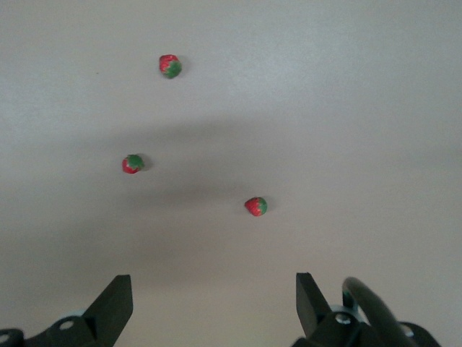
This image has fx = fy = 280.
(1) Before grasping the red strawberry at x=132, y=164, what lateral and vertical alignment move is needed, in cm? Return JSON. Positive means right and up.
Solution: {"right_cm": -15.0, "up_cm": 4.2}
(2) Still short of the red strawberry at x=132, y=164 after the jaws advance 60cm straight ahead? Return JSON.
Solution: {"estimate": false}
